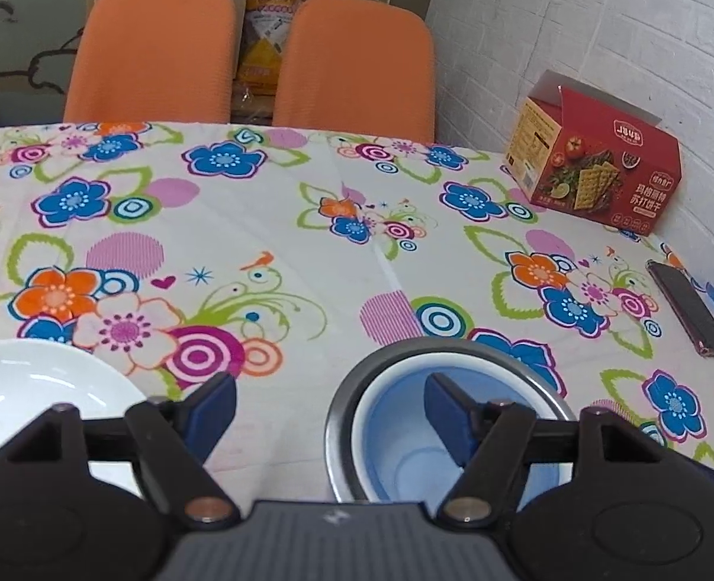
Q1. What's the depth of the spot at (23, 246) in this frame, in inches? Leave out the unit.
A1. 11.1

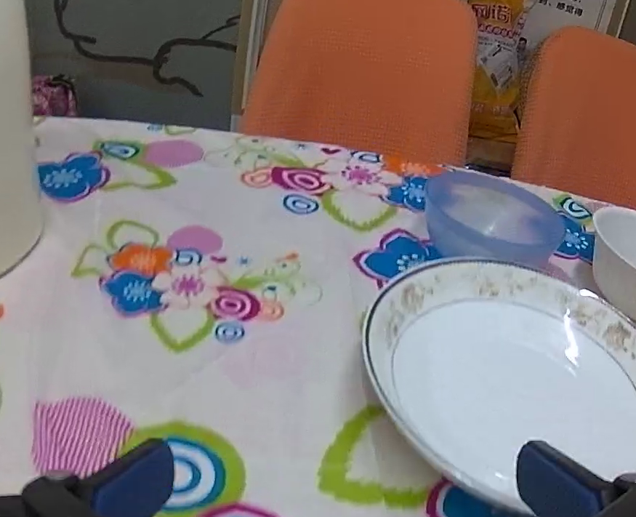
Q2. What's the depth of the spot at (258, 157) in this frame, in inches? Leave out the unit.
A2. 18.0

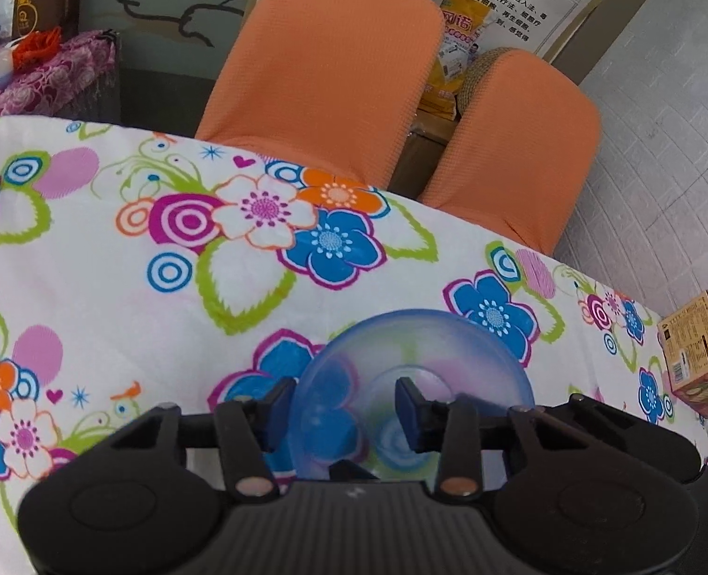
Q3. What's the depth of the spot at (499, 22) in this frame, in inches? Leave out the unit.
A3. 31.0

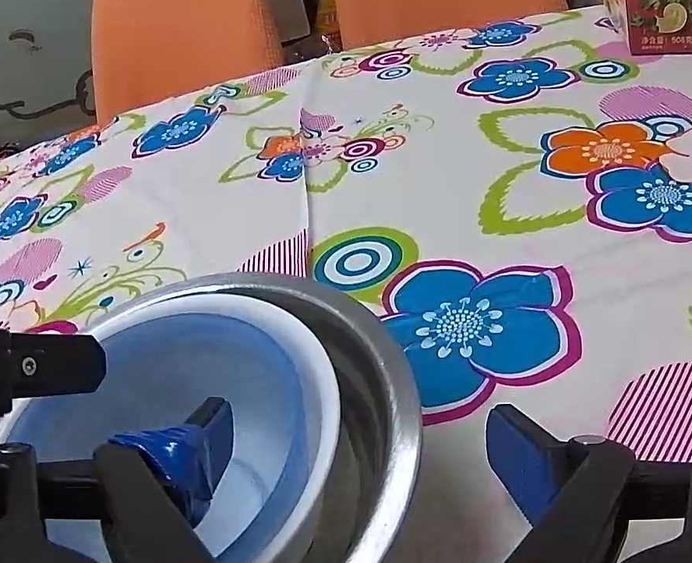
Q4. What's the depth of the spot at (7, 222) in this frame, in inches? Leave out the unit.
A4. 17.1

